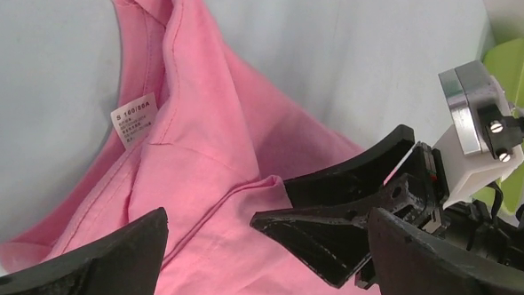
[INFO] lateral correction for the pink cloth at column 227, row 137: 2.7 centimetres left
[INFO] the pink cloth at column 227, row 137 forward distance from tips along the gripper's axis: 9.4 centimetres
